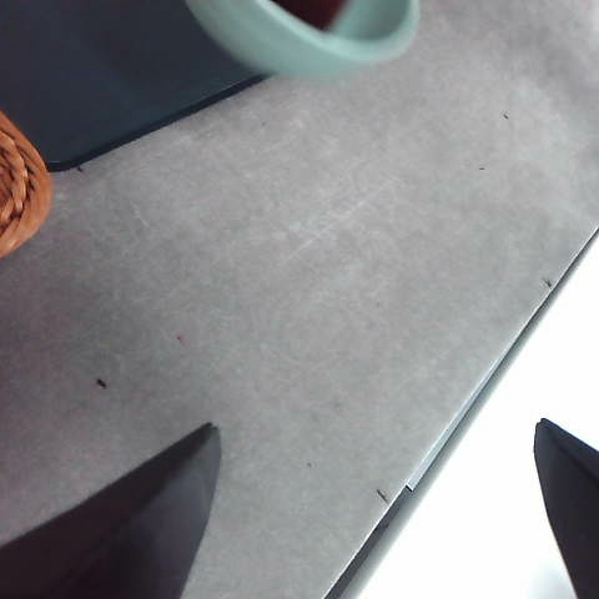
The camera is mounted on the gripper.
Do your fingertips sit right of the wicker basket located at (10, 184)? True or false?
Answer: True.
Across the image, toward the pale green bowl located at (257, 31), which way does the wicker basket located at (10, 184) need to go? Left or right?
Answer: right
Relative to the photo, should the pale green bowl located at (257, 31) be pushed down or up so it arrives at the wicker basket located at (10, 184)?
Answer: down
